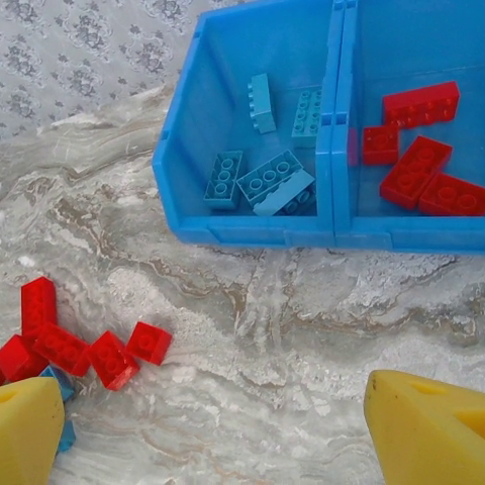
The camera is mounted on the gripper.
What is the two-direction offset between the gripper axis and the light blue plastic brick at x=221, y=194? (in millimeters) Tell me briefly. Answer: Go 14 mm to the right and 58 mm down.
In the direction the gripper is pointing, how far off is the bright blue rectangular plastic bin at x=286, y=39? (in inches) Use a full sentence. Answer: Moving straight along its axis, the tool tip reaches the level of the bright blue rectangular plastic bin at x=286, y=39 after 16 in.
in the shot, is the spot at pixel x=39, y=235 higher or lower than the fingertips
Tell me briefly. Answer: In the shot, the spot at pixel x=39, y=235 appears higher than the fingertips.
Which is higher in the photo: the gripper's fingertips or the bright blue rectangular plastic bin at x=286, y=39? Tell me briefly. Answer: The bright blue rectangular plastic bin at x=286, y=39 is higher in the photo.
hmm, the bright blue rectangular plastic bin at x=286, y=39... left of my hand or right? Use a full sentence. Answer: The lateral correction needed for the bright blue rectangular plastic bin at x=286, y=39 is to the right.
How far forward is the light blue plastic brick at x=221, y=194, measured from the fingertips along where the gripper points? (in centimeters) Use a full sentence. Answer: The gripper's remaining advance to be level with the light blue plastic brick at x=221, y=194 is 33 cm.
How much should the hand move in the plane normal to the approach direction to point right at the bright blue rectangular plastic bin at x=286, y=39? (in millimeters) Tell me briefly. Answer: It's 84 mm to the right and 90 mm up.
